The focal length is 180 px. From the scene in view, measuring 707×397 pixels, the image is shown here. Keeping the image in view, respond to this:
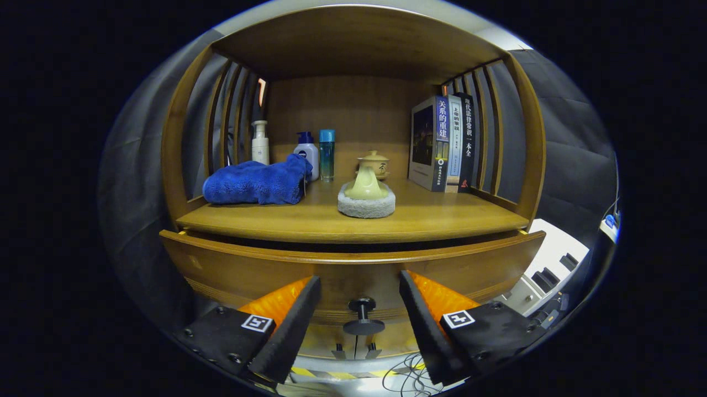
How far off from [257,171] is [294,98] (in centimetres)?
36.6

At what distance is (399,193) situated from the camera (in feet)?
1.127

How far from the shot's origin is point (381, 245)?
0.187m

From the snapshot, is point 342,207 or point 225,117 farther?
point 225,117

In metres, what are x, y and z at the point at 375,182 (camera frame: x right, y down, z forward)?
(0.021, -0.034, 0.226)

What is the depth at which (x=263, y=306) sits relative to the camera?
82 mm

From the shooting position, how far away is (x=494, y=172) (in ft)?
0.926

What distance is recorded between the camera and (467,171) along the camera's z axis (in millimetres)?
353

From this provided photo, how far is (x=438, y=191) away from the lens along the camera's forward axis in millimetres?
370

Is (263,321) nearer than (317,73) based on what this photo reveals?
Yes

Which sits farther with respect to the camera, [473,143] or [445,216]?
[473,143]

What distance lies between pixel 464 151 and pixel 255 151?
50.0 centimetres

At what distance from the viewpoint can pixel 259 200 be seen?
24.7 cm

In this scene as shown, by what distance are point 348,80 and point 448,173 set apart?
42.7cm

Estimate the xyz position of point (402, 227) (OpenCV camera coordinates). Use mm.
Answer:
(48, 28, 196)

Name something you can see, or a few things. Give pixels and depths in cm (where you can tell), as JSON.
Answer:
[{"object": "deep blue cloth", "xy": [254, 183], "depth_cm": 22.6}, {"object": "black knob", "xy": [363, 317]}, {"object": "drawer", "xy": [353, 270]}, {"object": "slim teal bottle", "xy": [326, 154], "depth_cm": 42.3}, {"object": "cream pump bottle", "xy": [260, 143], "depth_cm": 38.4}, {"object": "tan lidded cup", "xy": [374, 162], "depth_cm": 42.8}]

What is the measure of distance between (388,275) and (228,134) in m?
0.412

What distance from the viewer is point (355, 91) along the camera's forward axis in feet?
1.429
